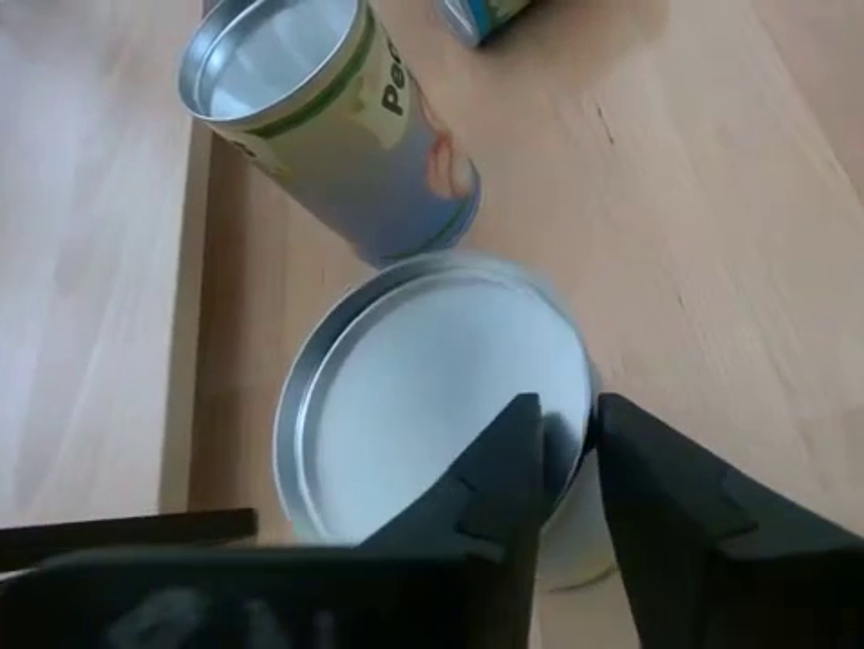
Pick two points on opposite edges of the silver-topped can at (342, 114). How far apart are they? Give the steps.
Physical span ≈ 5.9 cm
Edges: (282, 185), (397, 51)
Span in the image = sqrt((397 - 282)^2 + (185 - 51)^2) = 177 px
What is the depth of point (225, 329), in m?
0.278
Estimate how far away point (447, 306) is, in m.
0.124
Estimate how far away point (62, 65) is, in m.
0.334
